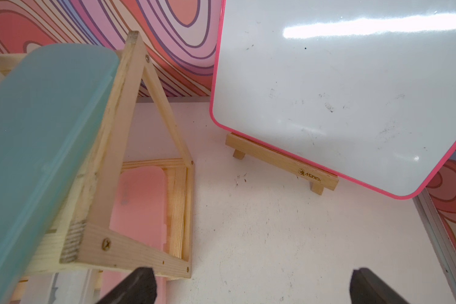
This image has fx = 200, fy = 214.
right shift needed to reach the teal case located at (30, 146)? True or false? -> false
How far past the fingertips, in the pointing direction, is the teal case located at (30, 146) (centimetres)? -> 4.9
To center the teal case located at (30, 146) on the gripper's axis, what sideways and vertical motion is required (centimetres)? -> left 13.5, up 4.2
